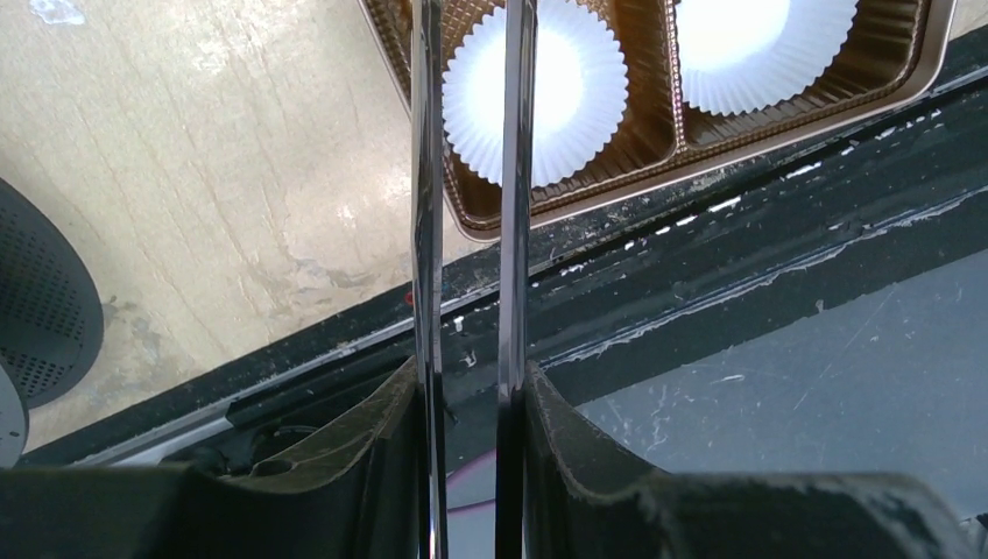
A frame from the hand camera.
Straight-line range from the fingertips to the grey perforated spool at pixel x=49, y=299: 25.9 centimeters.
